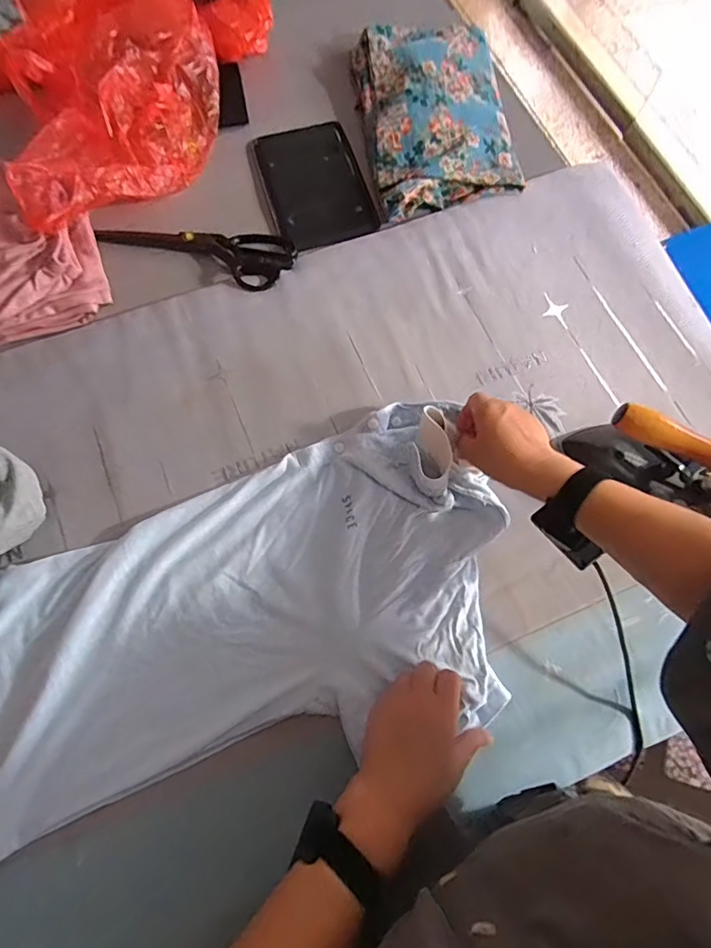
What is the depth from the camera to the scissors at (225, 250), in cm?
67.7
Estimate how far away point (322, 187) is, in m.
0.723
